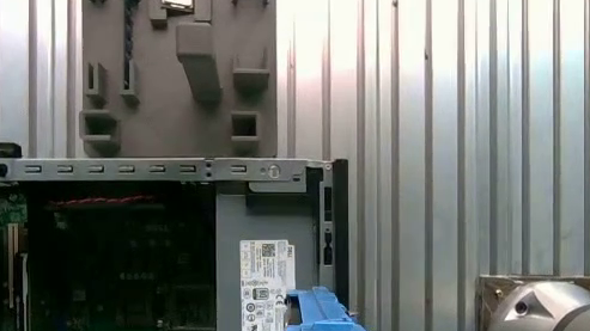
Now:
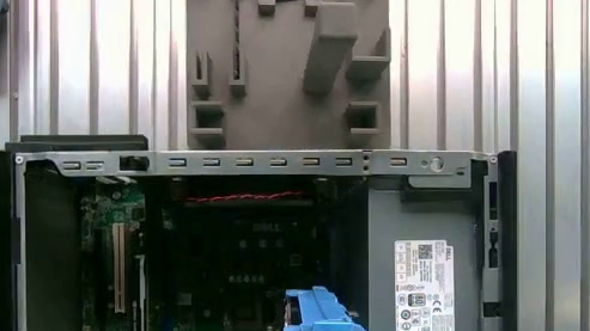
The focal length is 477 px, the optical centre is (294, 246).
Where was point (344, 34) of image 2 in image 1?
[199, 51]
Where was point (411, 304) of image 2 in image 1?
[255, 297]
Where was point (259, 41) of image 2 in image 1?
[152, 52]
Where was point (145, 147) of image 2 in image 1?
[13, 154]
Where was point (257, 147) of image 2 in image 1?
[150, 152]
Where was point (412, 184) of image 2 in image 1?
[252, 189]
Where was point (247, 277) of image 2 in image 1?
[137, 274]
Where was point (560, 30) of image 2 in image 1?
[438, 44]
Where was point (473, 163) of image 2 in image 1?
[308, 170]
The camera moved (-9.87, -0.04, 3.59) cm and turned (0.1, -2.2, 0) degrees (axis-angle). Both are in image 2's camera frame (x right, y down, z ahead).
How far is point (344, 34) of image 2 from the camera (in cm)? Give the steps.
In image 1: (199, 51)
Lens distortion: small
Corrected for the turn = (199, 51) rotated by (-0.1, 2.2, 0) degrees = (218, 53)
Disparity in x = 218 - 344 = -126 px
Pixels from centre = 218 - 294 = -76 px
Depth = (focal length · move right - pixels from centre · move ahead) / disparity = (477 · (-9.87) - (-76) · 3.59) / (-126) = (-4707.99 - (-272.84)) / (-126) = -4435.15 / (-126) = 35.2 cm
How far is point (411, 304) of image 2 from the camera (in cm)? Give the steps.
In image 1: (255, 297)
Lens distortion: small
Corrected for the turn = (255, 297) rotated by (-0.1, 2.2, 0) degrees = (273, 298)
Disparity in x = 273 - 411 = -138 px
Pixels from centre = 273 - 294 = -21 px
Depth = (focal length · move right - pixels from centre · move ahead) / disparity = (477 · (-9.87) - (-21) · 3.59) / (-138) = (-4707.99 - (-75.39)) / (-138) = -4632.6 / (-138) = 33.6 cm
